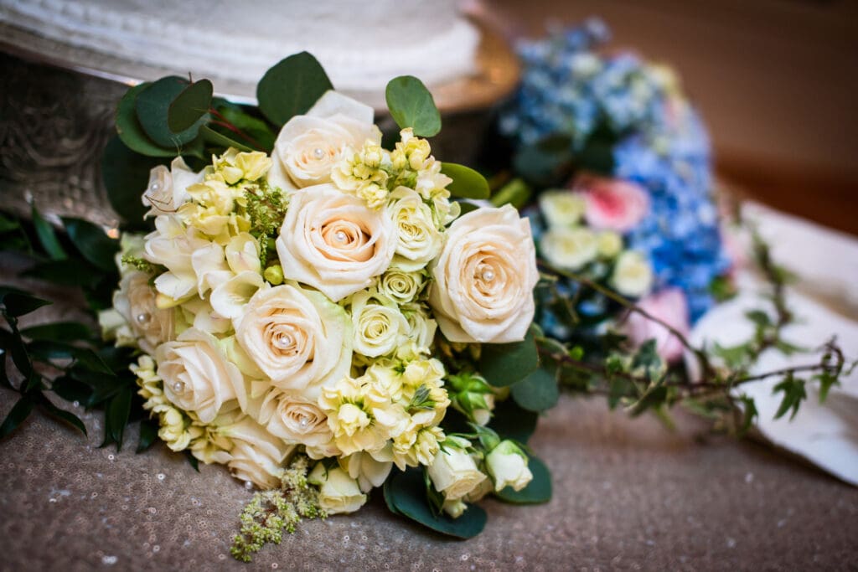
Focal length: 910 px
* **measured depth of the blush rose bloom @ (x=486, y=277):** 16.6 in
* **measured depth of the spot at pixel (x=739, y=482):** 22.3 in
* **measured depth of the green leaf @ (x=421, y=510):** 17.4 in
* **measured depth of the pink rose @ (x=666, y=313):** 25.1 in
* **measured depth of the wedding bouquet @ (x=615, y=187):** 26.4 in
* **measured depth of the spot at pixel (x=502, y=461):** 16.9 in
